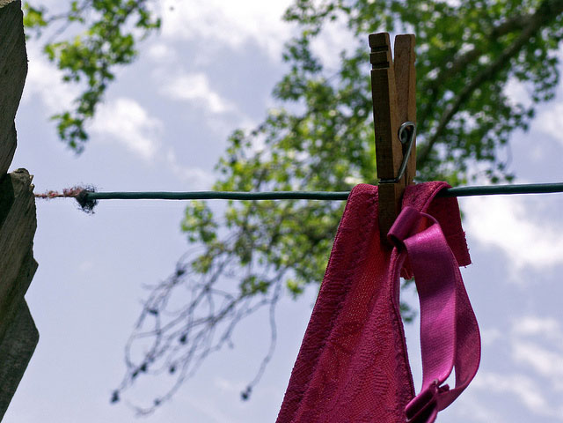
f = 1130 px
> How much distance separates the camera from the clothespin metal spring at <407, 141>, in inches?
15.7
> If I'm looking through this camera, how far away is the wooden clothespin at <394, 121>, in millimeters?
388
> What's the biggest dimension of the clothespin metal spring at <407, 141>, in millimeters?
22
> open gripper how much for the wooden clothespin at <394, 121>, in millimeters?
14
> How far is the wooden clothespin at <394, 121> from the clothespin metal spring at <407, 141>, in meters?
0.013
